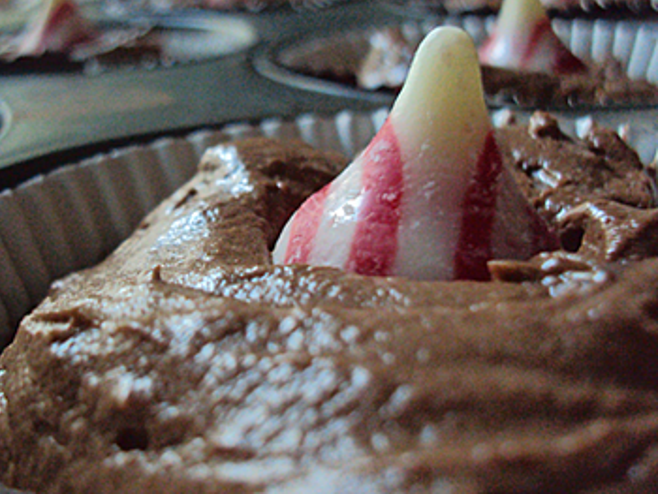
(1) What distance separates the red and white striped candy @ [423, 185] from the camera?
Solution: About 3.7 inches from the camera.
